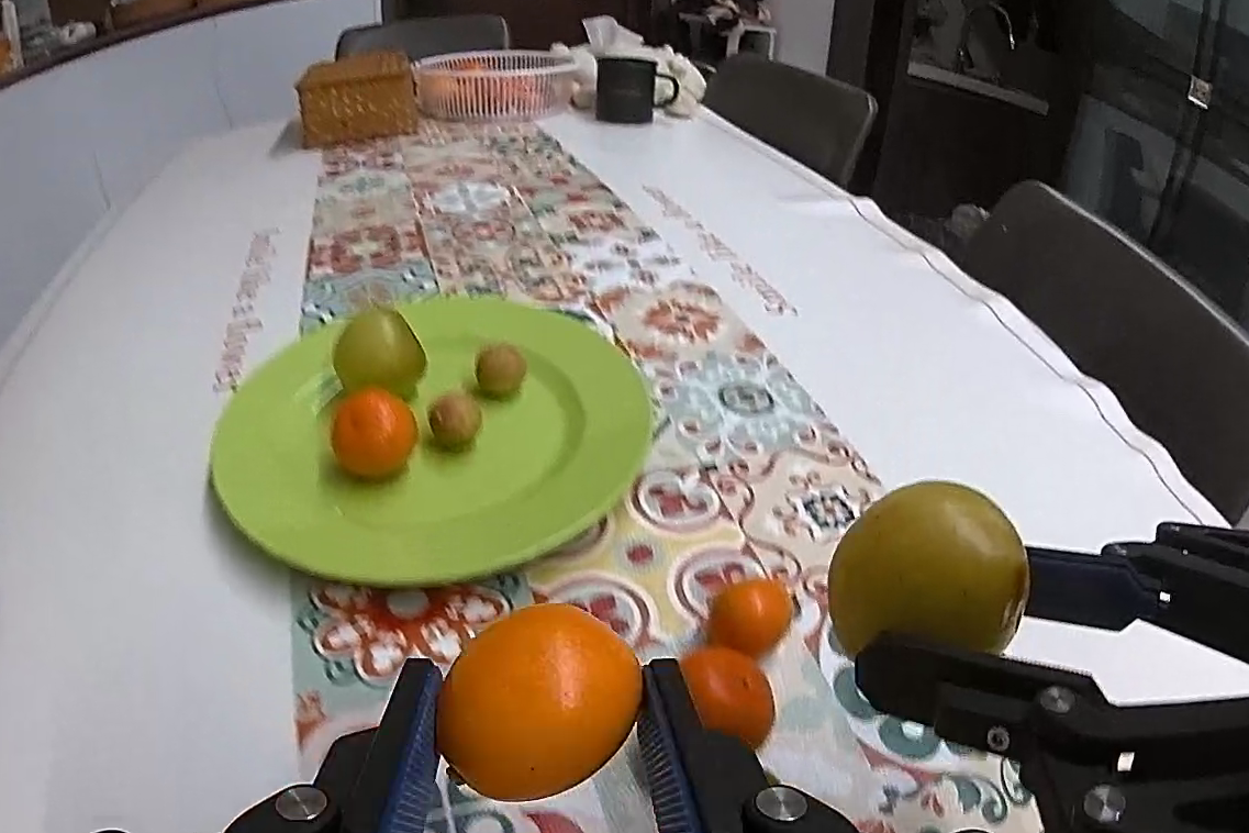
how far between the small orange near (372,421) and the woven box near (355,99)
Approx. 27.2in
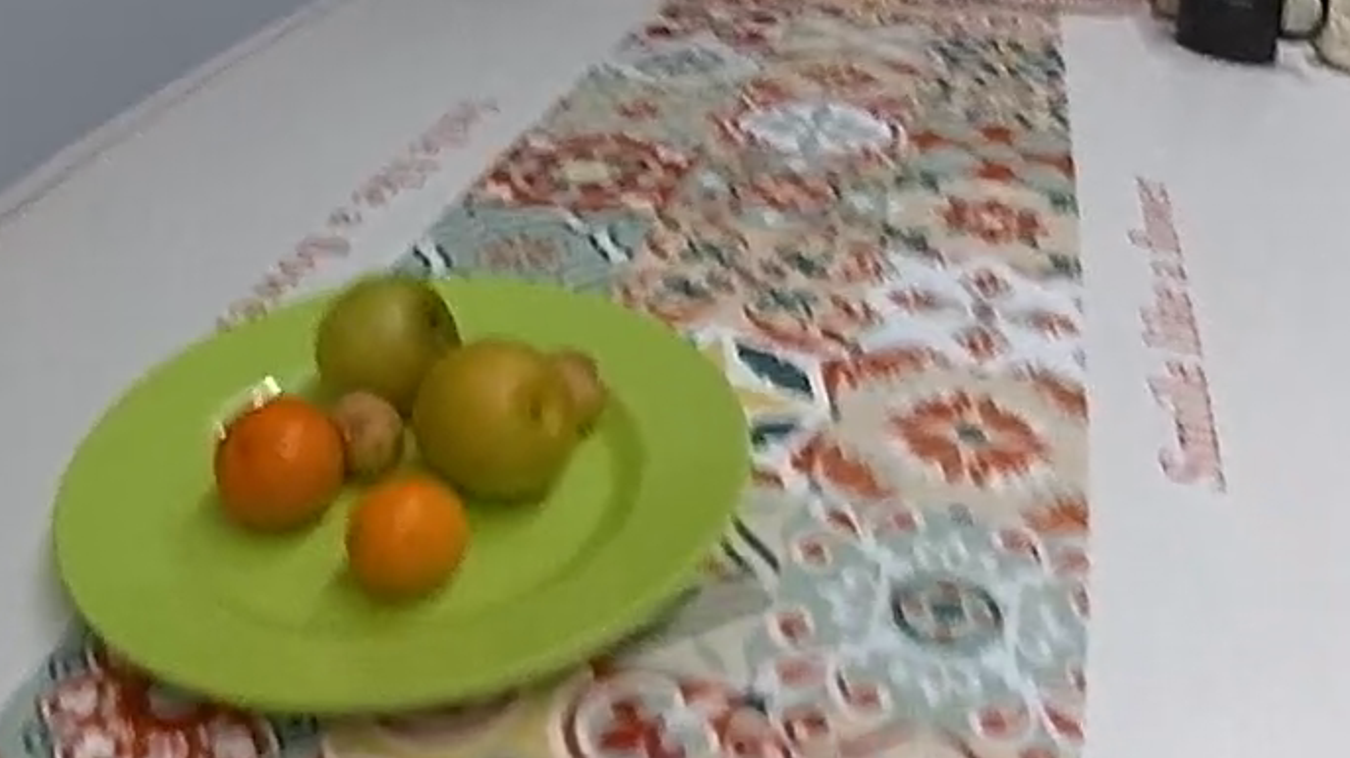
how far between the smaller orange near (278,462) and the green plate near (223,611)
Approx. 1.9in
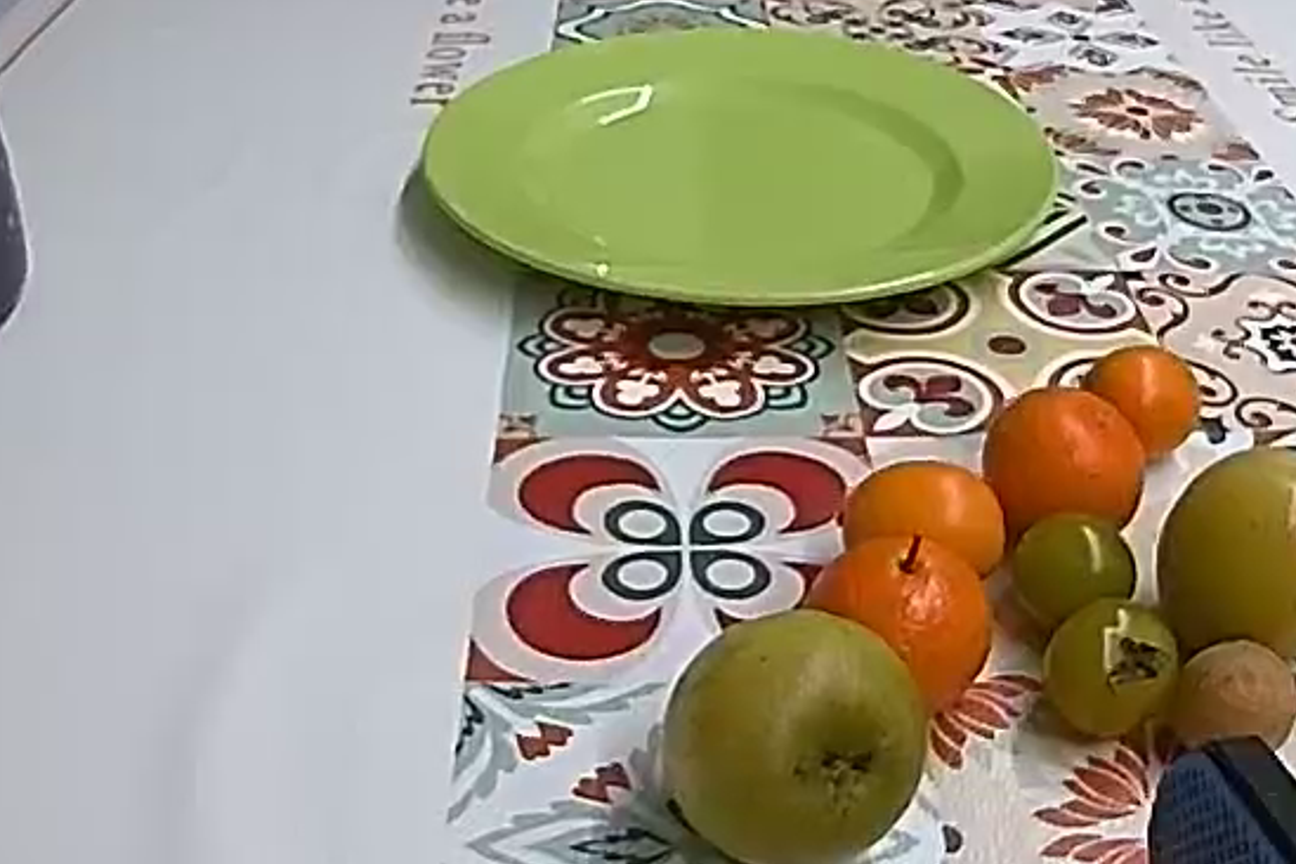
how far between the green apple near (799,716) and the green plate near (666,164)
Approx. 11.8in
